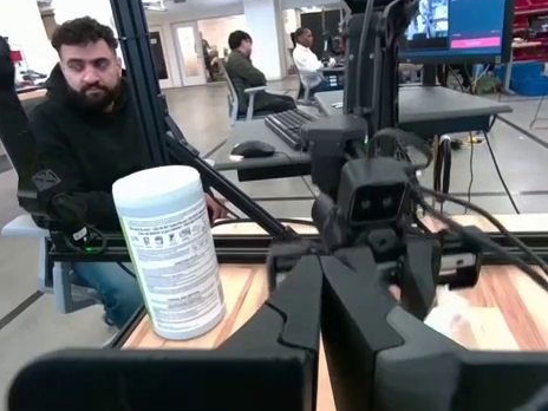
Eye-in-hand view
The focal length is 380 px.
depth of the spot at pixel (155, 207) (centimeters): 44
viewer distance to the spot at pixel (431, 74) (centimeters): 131
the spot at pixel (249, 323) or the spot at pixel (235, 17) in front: spot at pixel (249, 323)
